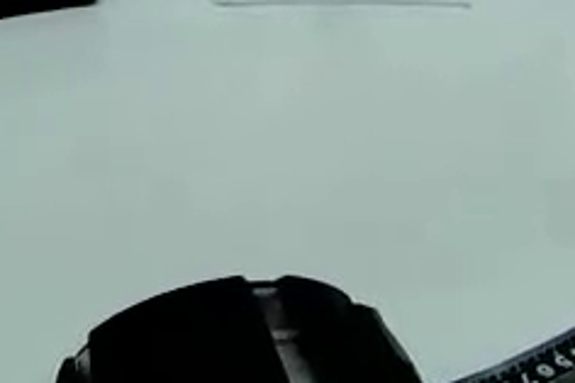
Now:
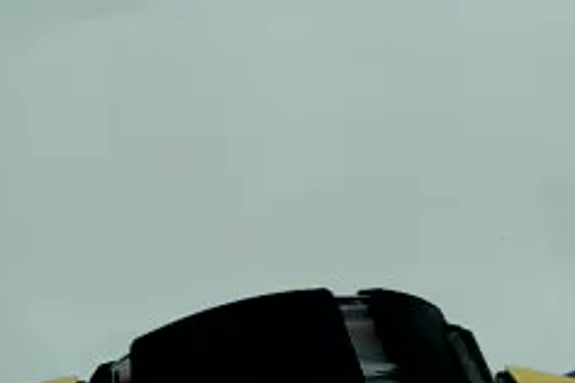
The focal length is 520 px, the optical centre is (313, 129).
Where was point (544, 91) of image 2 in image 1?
[476, 117]
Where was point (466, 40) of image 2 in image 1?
[399, 77]
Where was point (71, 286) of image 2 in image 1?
[41, 324]
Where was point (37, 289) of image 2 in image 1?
[11, 328]
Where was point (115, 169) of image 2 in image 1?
[75, 219]
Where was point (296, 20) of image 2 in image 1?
[235, 73]
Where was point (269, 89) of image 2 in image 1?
[212, 138]
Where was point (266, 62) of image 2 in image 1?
[209, 113]
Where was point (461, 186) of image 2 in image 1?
[396, 211]
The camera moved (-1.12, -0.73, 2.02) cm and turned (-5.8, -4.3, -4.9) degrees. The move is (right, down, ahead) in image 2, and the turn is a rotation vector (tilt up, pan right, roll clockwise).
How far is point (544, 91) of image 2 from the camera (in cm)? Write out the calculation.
In image 1: (476, 117)
Lens distortion: too large to triangulate
Depth ≈ 31.4 cm
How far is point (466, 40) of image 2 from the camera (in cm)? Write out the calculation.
In image 1: (399, 77)
Lens distortion: too large to triangulate
Depth ≈ 35.4 cm
